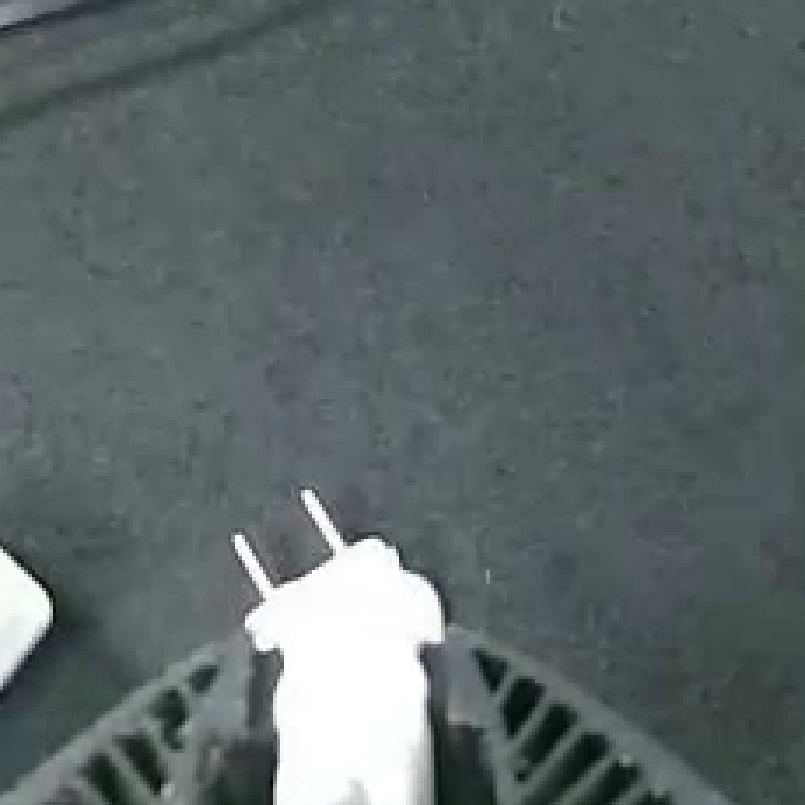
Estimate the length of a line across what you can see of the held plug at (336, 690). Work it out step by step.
True size: about 1.3 cm
Edge pixels: (270, 700), (429, 677)
Size in the image = sqrt((429 - 270)^2 + (700 - 677)^2) = 161 px
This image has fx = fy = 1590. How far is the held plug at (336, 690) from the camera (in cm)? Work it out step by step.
Depth = focal length * true size / size in the image = 1590 * 1.3 / 161 = 12.8 cm
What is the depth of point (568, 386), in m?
0.24
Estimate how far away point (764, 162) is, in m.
0.25
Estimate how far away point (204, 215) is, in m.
0.28
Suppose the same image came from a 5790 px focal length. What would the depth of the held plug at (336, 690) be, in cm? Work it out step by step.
Depth = focal length * true size / size in the image = 5790 * 1.3 / 161 = 46.8 cm
